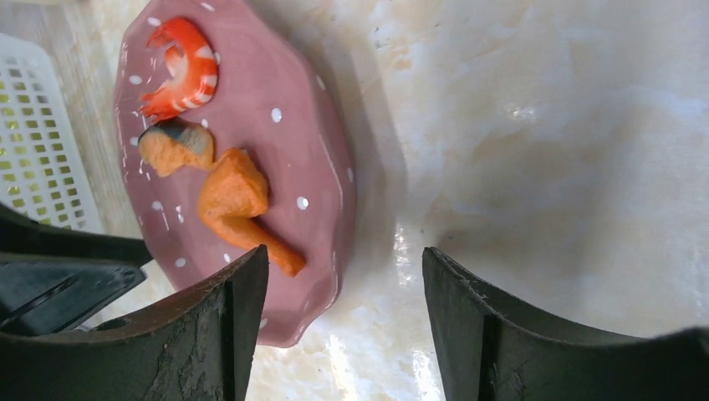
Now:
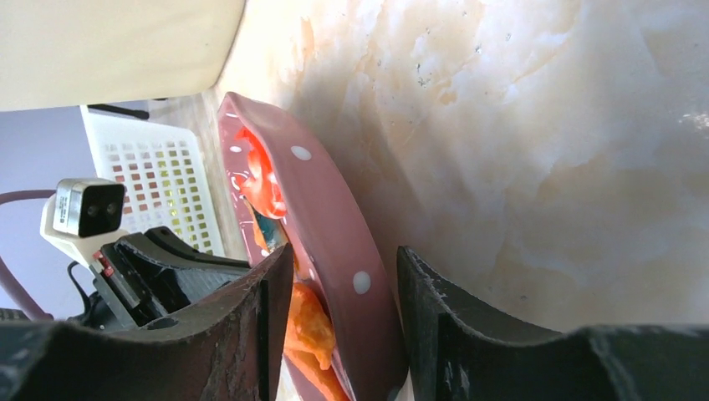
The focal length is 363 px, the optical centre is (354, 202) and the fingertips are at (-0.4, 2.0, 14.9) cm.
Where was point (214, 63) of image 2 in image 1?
out of view
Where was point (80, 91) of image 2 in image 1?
out of view
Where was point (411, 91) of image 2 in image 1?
[366, 52]
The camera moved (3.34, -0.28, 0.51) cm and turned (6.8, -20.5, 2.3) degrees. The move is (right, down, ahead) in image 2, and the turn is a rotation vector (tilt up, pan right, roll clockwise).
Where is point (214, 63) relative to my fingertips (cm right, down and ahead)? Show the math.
In image 1: out of view, so can't triangulate
Estimated depth ≈ 29.0 cm
Right of the camera ≈ -11.3 cm
Down from the camera ≈ -11.3 cm
From the fingertips = (right, down, depth) - fingertips = (-11.3, -11.3, 29.0) - (-0.4, 2.0, 14.9) = (-10.9, -13.3, 14.1) cm
Between the fingers? no
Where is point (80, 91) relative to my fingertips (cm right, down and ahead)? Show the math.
In image 1: out of view, so can't triangulate
Estimated depth ≈ 26.1 cm
Right of the camera ≈ -20.0 cm
Down from the camera ≈ -8.2 cm
From the fingertips = (right, down, depth) - fingertips = (-20.0, -8.2, 26.1) - (-0.4, 2.0, 14.9) = (-19.6, -10.2, 11.2) cm
Between the fingers? no
